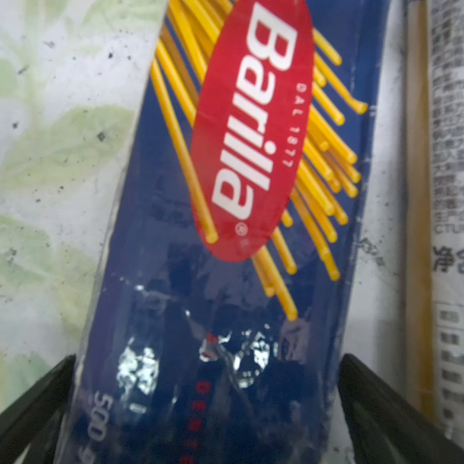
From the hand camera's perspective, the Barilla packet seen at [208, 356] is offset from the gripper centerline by 1.0 inches up.
